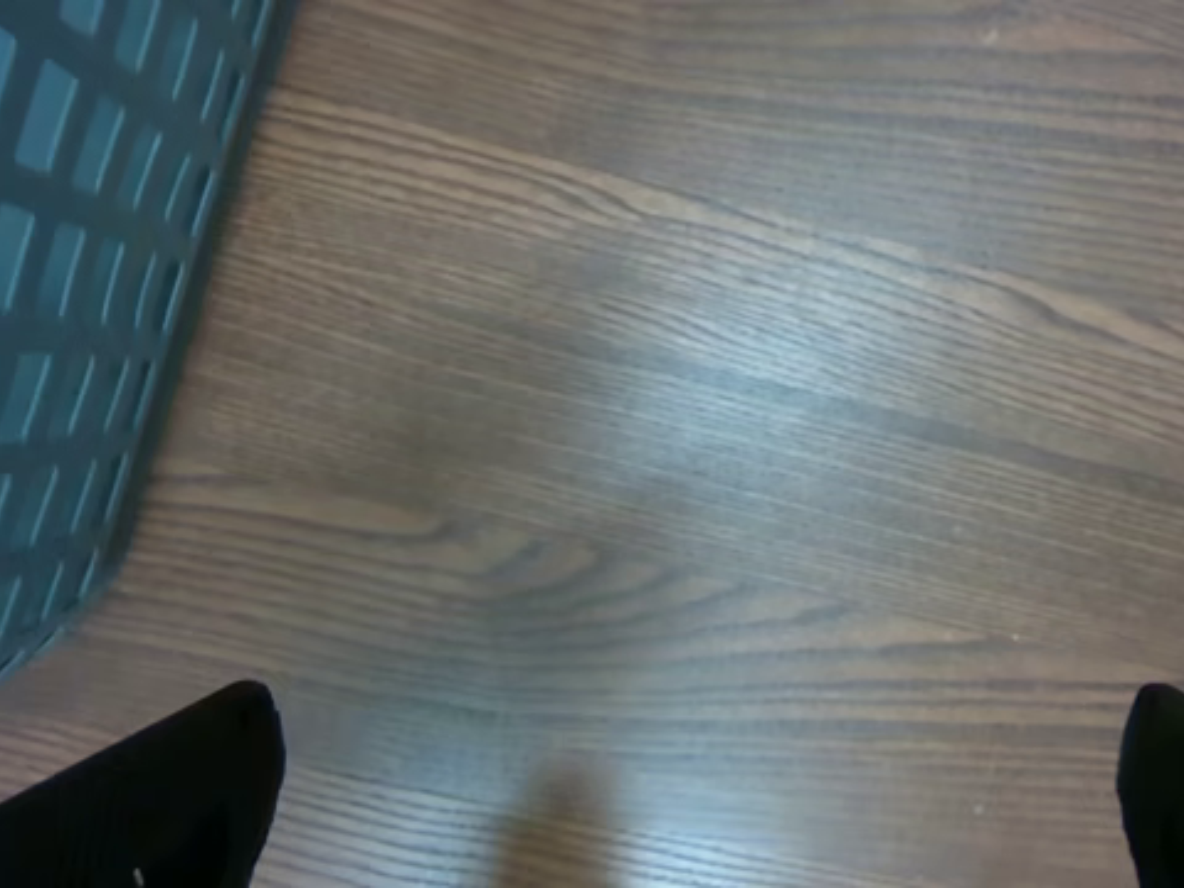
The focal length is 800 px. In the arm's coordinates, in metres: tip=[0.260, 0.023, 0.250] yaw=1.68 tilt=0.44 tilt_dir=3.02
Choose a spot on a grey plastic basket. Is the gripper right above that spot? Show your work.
Grey plastic basket: pixel (80, 102)
Going straight down, the gripper lands at: (623, 508)
Offset right in the image ≈ -0.143 m
Offset up in the image ≈ 0.117 m
Image right, in the arm's axes = (cos(yaw), sin(yaw)) = (cos(1.68), sin(1.68)) = (-0.109, 0.994)
Image up, in the arm's axes = (-sin(yaw), cos(yaw)) = (-0.994, -0.109)
Move = offset right × image right + offset up × image up = -0.143 × (-0.109, 0.994) + 0.117 × (-0.994, -0.109) = (-0.101, -0.155) m
New position = tip + move = (0.260, 0.023) + (-0.101, -0.155) = (0.159, -0.132) m
Length of the move = √((-0.101)² + (-0.155)²) = 0.185 m
Lined up (within 0.02 m)? 0.185 ≥ 0.02, so no
